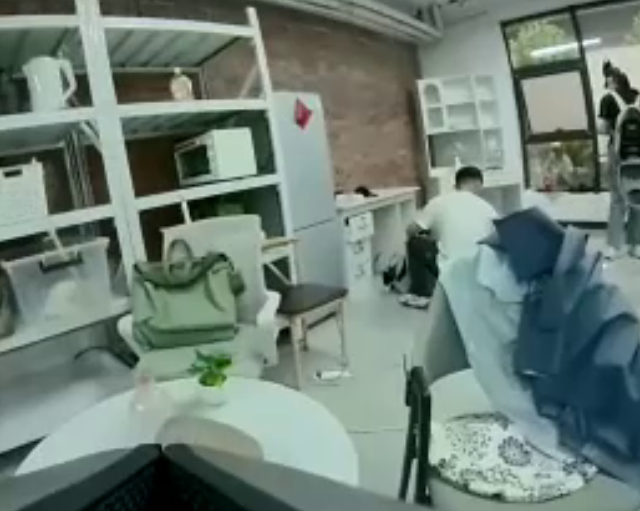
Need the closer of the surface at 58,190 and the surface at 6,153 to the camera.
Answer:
surface at 6,153
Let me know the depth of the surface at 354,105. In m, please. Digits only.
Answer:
3.81
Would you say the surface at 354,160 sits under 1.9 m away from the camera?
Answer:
No.
